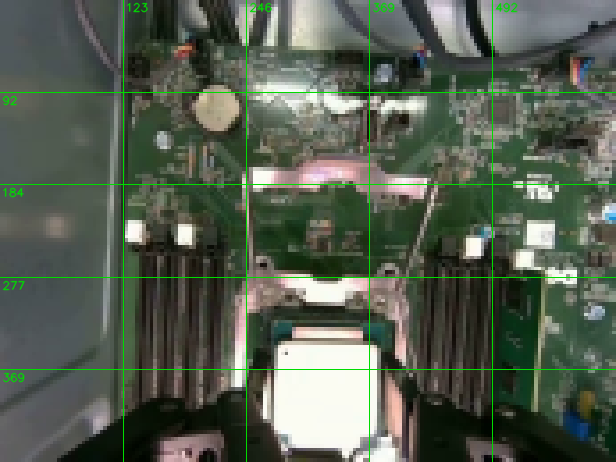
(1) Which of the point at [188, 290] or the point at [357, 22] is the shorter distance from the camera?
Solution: The point at [357, 22]
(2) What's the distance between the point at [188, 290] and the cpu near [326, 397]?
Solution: Approx. 0.074 metres
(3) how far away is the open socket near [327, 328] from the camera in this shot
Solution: Approx. 0.155 metres
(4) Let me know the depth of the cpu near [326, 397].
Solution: Approx. 0.151 metres
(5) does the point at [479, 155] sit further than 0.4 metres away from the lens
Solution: No
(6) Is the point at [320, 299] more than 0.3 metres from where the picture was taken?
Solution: No
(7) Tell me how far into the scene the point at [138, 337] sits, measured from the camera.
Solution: Approx. 0.168 metres
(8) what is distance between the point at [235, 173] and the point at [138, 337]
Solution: Approx. 0.085 metres
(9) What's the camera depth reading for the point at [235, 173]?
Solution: Approx. 0.169 metres
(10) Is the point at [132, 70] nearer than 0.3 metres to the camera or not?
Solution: Yes
